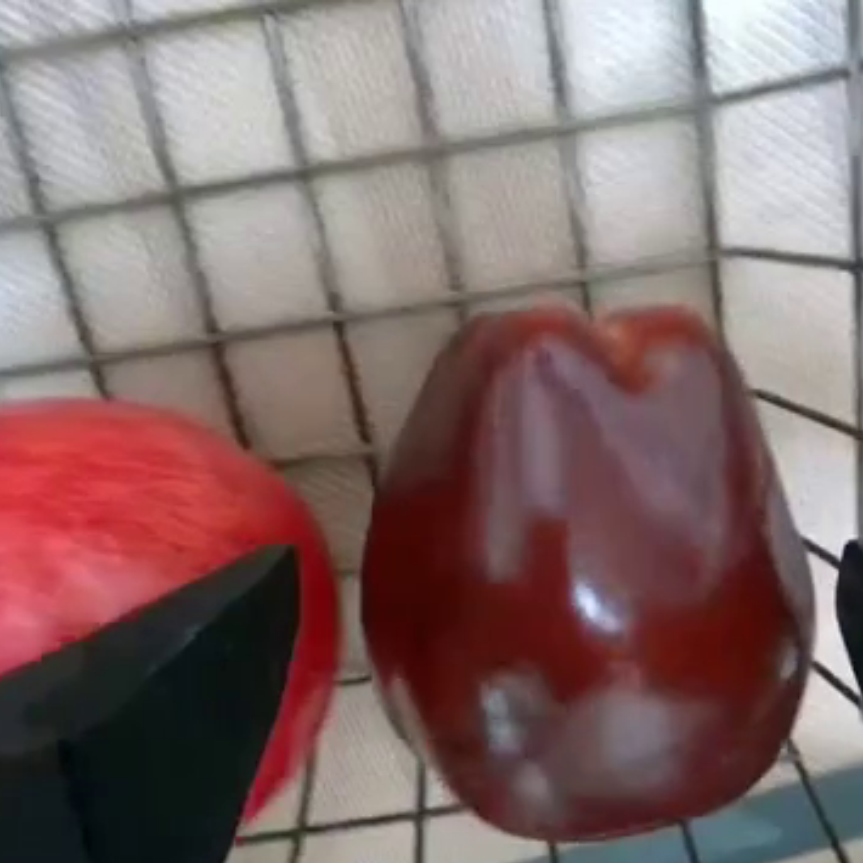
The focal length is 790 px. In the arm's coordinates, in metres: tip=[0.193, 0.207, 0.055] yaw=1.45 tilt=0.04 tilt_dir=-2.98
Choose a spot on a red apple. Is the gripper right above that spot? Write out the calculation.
Red apple: at (589, 584)
Spot straight below the gripper: (569, 575)
Error right in the picture: about 0.002 m
Error up in the picture: about 0.003 m
Picture right, in the arm's axes = (cos(yaw), sin(yaw)) = (cos(1.45), sin(1.45)) = (0.121, 0.993)
Picture up, in the arm's axes = (-sin(yaw), cos(yaw)) = (-0.993, 0.121)
Move = error right * picture right + error up * picture up = 0.002 * (0.121, 0.993) + 0.003 * (-0.993, 0.121) = (-0.003, 0.002) m
Goal = tip + move = (0.193, 0.207) + (-0.003, 0.002) = (0.190, 0.209) m
Length of the move = sqrt((-0.003)^2 + 0.002^2) = 0.004 m
Lined up (within 0.02 m)? 0.004 < 0.02, so yes
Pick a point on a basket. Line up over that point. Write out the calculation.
Basket: at (183, 205)
Spot straight below the gripper: (569, 575)
Error right in the picture: about -0.073 m
Error up in the picture: about 0.048 m
Picture right, in the arm's axes = (cos(yaw), sin(yaw)) = (cos(1.45), sin(1.45)) = (0.121, 0.993)
Picture up, in the arm's axes = (-sin(yaw), cos(yaw)) = (-0.993, 0.121)
Move = error right * picture right + error up * picture up = -0.073 * (0.121, 0.993) + 0.048 * (-0.993, 0.121) = (-0.056, -0.067) m
Goal = tip + move = (0.193, 0.207) + (-0.056, -0.067) = (0.137, 0.140) m
Length of the move = sqrt((-0.056)^2 + (-0.067)^2) = 0.087 m
Lined up to begin with (within 0.02 m)? 0.087 >= 0.02, so no
